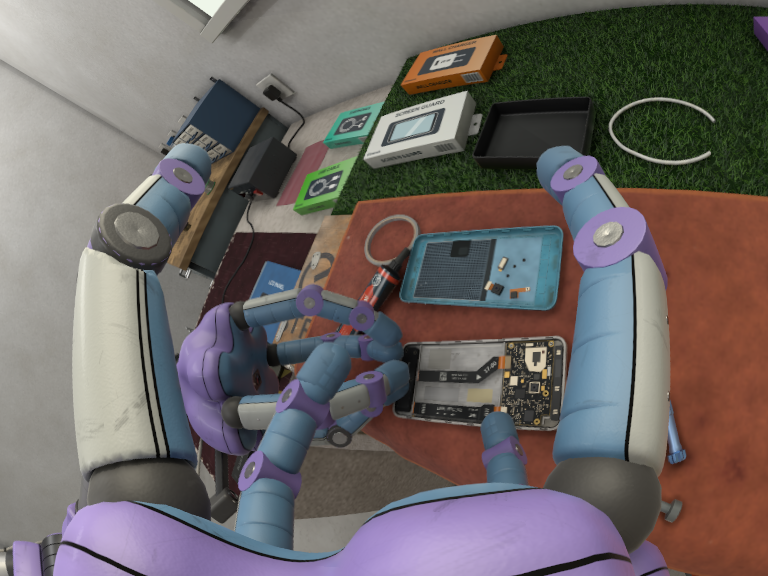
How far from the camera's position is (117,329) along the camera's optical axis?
54mm

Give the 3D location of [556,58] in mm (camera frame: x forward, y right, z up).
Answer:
(355, 221, 294)

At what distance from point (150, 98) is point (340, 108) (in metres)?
0.850

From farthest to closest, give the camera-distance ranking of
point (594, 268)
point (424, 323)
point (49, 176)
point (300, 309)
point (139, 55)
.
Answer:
point (49, 176) > point (139, 55) > point (424, 323) > point (300, 309) > point (594, 268)

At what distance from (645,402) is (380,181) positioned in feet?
1.517

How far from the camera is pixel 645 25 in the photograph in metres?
0.277

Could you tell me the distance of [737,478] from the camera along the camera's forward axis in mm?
123

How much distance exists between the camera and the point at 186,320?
184.6 centimetres

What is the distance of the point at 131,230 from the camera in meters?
0.070

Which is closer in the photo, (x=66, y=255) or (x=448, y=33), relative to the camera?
(x=448, y=33)

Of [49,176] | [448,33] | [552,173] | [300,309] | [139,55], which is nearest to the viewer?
[552,173]

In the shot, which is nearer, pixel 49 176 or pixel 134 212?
pixel 134 212

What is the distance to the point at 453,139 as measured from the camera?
378mm

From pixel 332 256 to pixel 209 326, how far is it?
0.240 metres

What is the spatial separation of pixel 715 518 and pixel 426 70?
61.2 cm

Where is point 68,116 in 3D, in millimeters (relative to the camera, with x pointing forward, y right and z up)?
(1167, -1612, 877)

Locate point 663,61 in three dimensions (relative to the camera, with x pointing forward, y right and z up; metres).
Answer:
(0.252, 0.309, 0.251)

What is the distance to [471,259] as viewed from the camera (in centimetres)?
32.7

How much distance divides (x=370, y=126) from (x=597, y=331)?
626mm

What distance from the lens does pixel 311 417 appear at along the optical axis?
0.159 meters

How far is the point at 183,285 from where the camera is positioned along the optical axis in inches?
71.31

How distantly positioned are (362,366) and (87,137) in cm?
195.4

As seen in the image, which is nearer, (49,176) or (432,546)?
(432,546)
